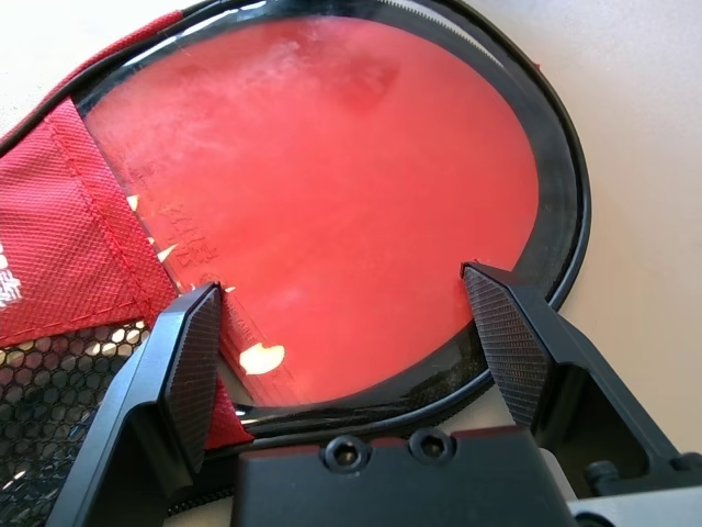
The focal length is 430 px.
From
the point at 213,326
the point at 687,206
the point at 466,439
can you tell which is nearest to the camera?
the point at 466,439

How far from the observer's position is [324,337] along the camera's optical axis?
0.123 m

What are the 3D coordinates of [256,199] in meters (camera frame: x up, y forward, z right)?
(0.020, 0.138, -0.028)

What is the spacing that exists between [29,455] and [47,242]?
60 mm

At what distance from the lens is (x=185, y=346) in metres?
0.089

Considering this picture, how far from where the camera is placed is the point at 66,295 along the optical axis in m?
0.123

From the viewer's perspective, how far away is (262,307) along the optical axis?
0.126 metres

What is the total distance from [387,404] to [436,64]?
0.401 ft

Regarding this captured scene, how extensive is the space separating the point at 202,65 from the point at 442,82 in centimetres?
8.7

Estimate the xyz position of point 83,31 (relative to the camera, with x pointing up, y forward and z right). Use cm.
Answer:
(10.4, 19.1, -11.6)

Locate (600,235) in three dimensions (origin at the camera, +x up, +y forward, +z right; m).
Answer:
(0.011, 0.161, 0.096)

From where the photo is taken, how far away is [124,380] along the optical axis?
0.078 meters

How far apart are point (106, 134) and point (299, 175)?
6.6 centimetres

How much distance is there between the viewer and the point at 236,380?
118 millimetres

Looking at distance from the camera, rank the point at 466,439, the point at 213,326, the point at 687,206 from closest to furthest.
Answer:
1. the point at 466,439
2. the point at 213,326
3. the point at 687,206

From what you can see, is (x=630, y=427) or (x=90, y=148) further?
(x=90, y=148)

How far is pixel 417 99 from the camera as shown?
154mm

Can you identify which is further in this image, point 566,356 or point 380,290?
point 380,290

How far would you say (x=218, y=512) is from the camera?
0.113m

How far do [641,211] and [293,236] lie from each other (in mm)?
134

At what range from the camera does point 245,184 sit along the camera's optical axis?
139mm

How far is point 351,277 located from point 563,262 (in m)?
0.067
